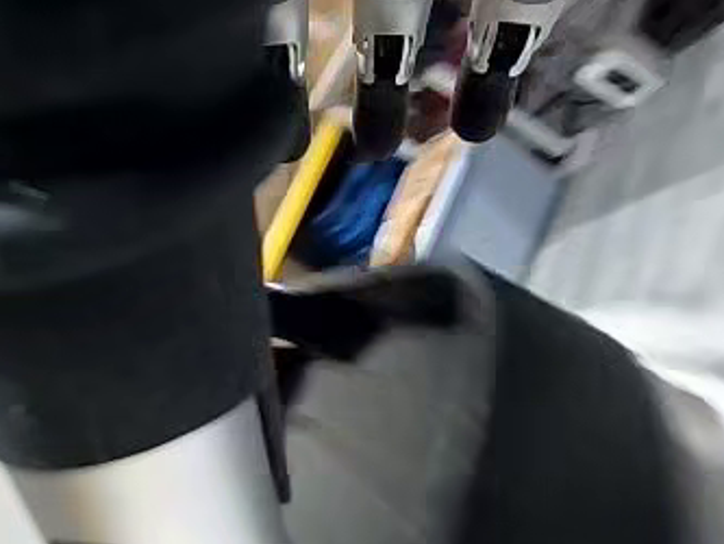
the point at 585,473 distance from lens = 0.157 m
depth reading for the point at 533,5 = 0.140 m
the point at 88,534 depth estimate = 0.070 m
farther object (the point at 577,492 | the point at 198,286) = The point at 577,492
